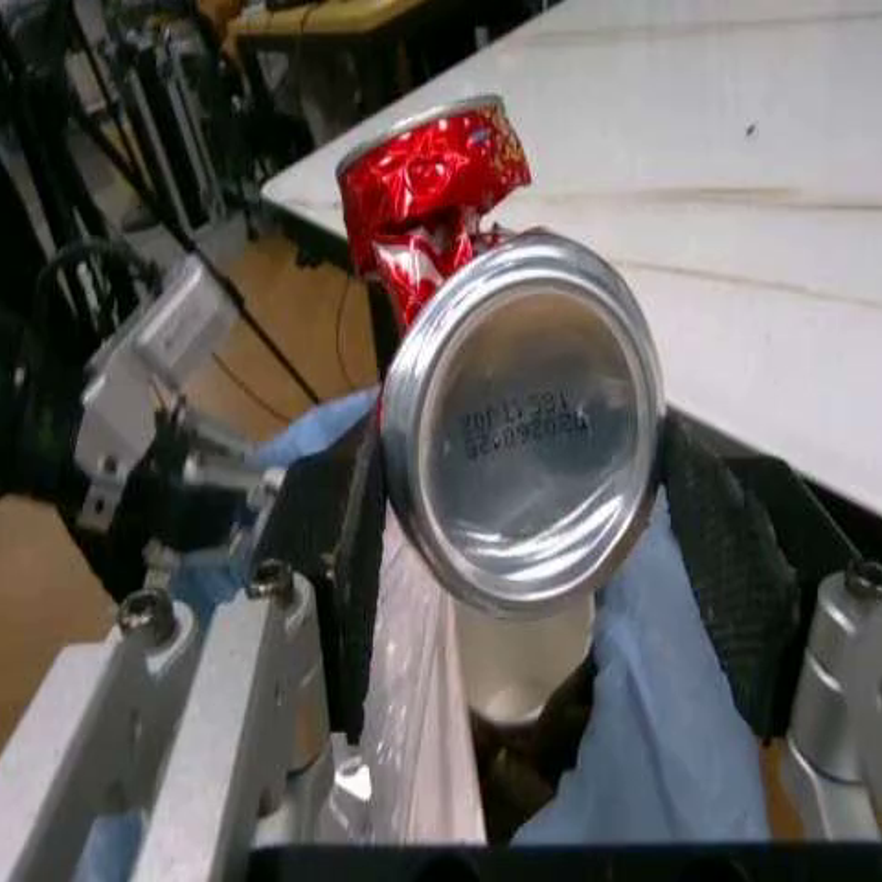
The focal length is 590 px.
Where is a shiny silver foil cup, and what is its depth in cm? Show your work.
Position in the image: (524, 405)
Endpoints: (383, 424), (660, 424)
Size in pixels = 660 − 383 = 277 px
Physical size ≈ 6.3 cm
Distance = focal length × physical size ÷ size in pixels = 590 × 6.3 ÷ 277 = 13.4 cm
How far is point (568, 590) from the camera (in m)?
0.135
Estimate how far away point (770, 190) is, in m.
0.400
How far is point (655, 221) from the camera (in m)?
0.414
